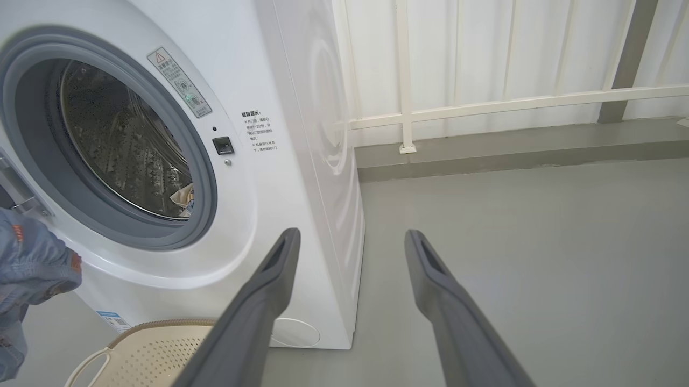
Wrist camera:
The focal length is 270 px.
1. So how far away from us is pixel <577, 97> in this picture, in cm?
about 94.3 centimeters
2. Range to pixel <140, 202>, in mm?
about 531 millimeters
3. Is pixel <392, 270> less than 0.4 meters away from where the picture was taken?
no
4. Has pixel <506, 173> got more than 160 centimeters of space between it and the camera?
no
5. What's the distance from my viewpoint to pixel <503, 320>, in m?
about 0.522 meters
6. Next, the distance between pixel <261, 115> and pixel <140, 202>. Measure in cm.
about 43.4 centimeters
